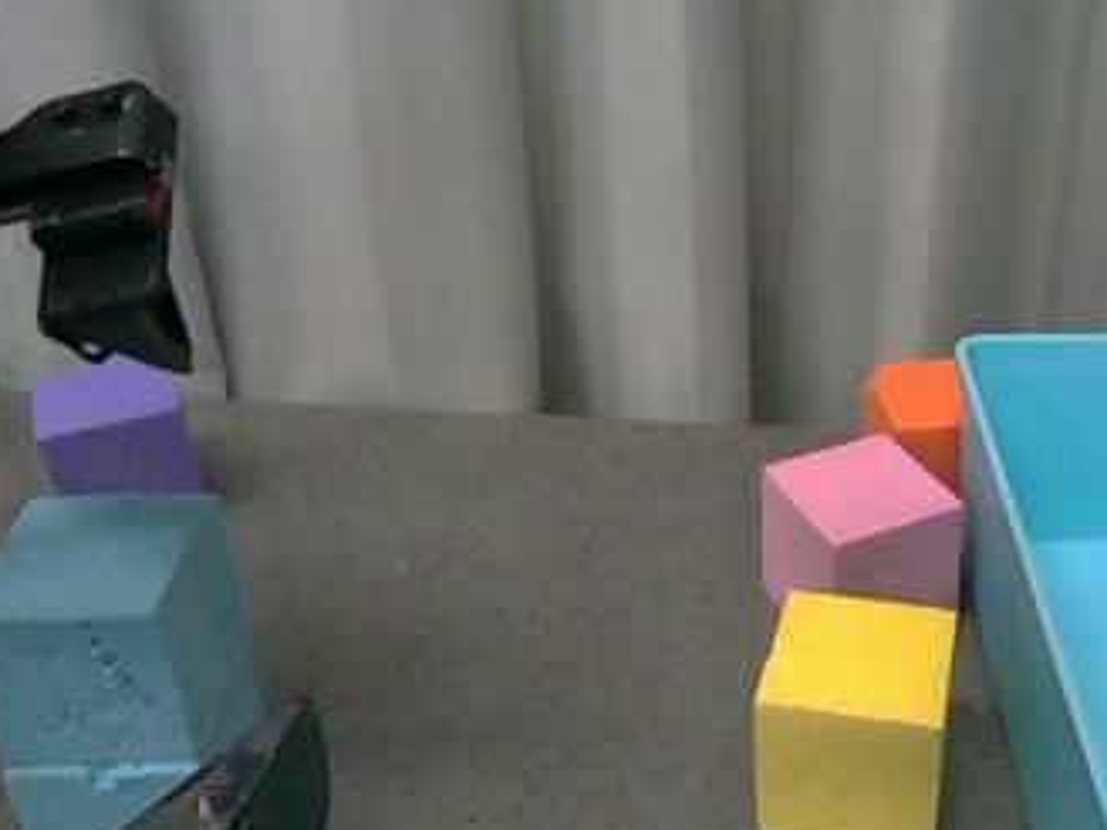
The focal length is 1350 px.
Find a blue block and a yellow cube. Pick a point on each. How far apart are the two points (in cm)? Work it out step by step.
Blue block: pixel (106, 622), depth ≈ 37.1 cm
Yellow cube: pixel (855, 679), depth ≈ 42.6 cm
Difference across the image ≈ 21.4 cm
Depth difference = 42.6 − 37.1 = 5.5 cm
Total distance = √(difference across the image² + depth difference²) = √(21.4² + 5.5²) = 22.1 cm
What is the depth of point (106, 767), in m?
0.399
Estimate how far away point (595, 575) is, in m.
0.582
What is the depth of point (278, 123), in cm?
65.0
